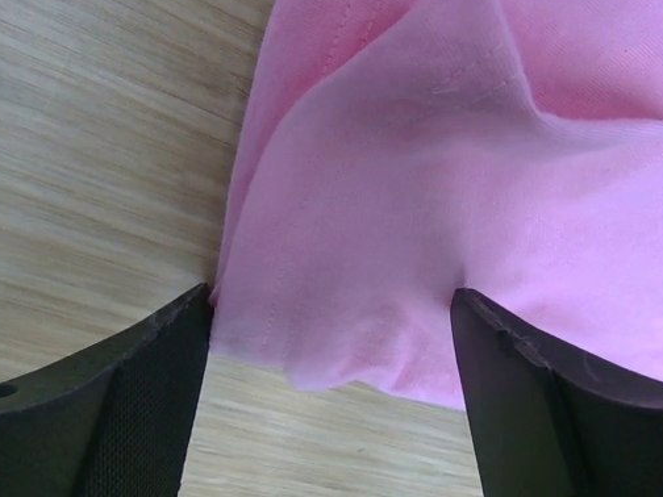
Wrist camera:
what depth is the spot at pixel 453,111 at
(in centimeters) approximately 11.9 cm
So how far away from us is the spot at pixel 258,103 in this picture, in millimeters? approximately 121 mm
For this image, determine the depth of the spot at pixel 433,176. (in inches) approximately 5.2 in
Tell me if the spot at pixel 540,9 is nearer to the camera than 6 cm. no
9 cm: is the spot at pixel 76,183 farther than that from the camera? yes
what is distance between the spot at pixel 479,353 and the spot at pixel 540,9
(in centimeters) approximately 8.6 cm
